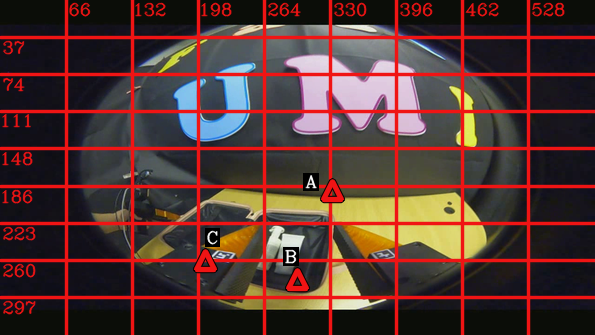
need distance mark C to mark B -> 0.257 meters
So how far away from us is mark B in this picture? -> 0.221 meters
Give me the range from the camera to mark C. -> 0.054 meters
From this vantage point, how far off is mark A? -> 0.495 meters
